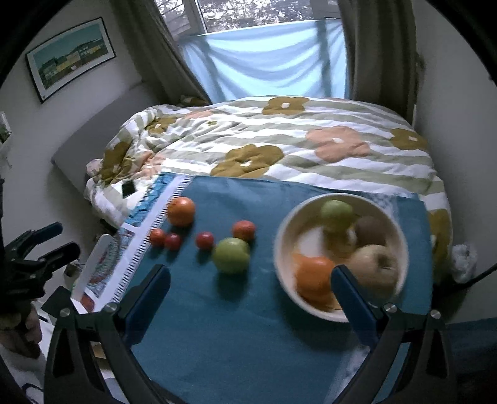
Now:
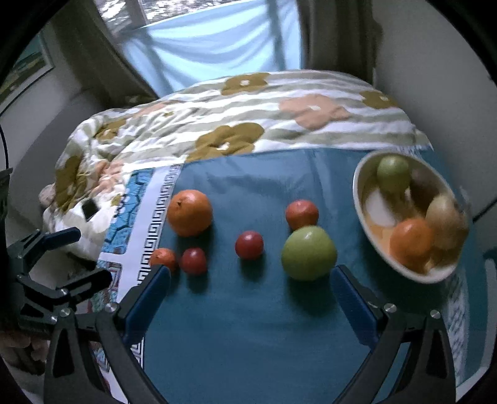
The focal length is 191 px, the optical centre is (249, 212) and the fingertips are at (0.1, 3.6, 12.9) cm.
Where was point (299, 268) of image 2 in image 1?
[220, 263]
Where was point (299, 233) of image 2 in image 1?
[226, 241]
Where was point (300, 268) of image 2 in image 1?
[221, 263]
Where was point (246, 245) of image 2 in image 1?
[201, 240]
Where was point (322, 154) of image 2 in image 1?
[292, 190]
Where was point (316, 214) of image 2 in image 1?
[251, 233]
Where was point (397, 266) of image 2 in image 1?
[288, 288]
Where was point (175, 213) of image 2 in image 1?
[170, 210]
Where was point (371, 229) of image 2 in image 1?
[292, 255]
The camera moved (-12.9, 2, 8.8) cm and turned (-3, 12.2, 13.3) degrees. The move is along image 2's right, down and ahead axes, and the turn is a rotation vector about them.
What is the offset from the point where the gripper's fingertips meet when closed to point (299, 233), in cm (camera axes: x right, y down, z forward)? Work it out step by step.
Match in image 1: (226, 241)
Lens distortion: small
Without the rotation = (226, 241) rotated by (3, -12.2, -13.3) degrees = (190, 241)
Parallax in x = 190 - 299 = -109 px
Pixels from centre = 190 - 249 = -59 px
Depth = (focal length * move right - pixels from centre * move ahead) / parallax = (191 * (-12.9) - (-59) * 8.8) / (-109) = (-2463.9 - (-519.2)) / (-109) = -1944.7 / (-109) = 17.8 cm
Right of the camera ~ 4.9 cm
Down from the camera ~ 2.1 cm
Offset = (right, down, depth) - fingertips = (4.9, 2.1, 17.8) - (0.1, 3.6, 12.9) = (4.8, -1.5, 4.9) cm
Would the fingertips close on that exact spot? no
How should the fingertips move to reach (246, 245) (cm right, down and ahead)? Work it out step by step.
Match in image 1: (201, 240)
Lens distortion: small
Without the rotation = (201, 240) rotated by (3, -12.2, -13.3) degrees = (163, 248)
Parallax in x = 163 - 246 = -83 px
Pixels from centre = 163 - 249 = -86 px
Depth = (focal length * move right - pixels from centre * move ahead) / parallax = (191 * (-12.9) - (-86) * 8.8) / (-83) = (-2463.9 - (-756.8)) / (-83) = -1707.1 / (-83) = 20.6 cm
Right of the camera = (x - centre x) * depth / focal length = (246 - 249) * 20.6 / 191 = -0.3 cm
Down from the camera = (y - centre y) * depth / focal length = (245 - 212) * 20.6 / 191 = 3.6 cm
Offset = (right, down, depth) - fingertips = (-0.3, 3.6, 20.6) - (0.1, 3.6, 12.9) = (-0.4, 0.0, 7.7) cm
Would the fingertips close on that exact spot? no
